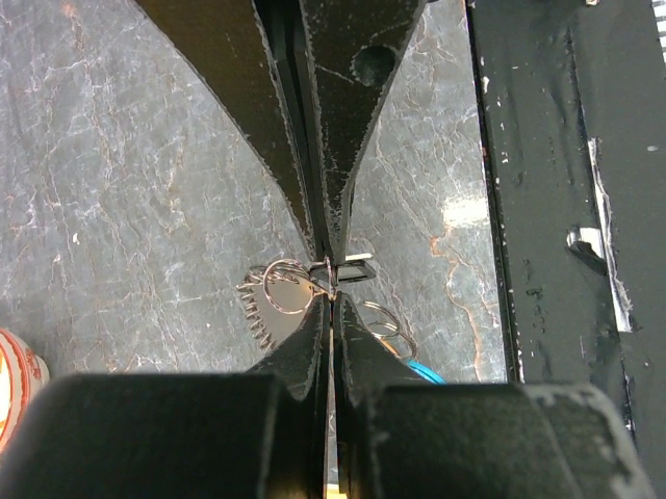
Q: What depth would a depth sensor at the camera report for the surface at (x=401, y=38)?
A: 6.7 centimeters
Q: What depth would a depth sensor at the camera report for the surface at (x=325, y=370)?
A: 8.2 centimeters
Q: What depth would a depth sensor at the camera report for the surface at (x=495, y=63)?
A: 29.1 centimeters
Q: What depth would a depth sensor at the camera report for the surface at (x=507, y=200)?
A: 27.9 centimeters
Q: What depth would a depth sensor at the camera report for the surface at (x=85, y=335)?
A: 34.7 centimeters
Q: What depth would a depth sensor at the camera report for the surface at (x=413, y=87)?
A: 30.4 centimeters
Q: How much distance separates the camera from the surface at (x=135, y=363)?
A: 33.2 centimeters
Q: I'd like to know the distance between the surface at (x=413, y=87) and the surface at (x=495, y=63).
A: 6.0 centimeters
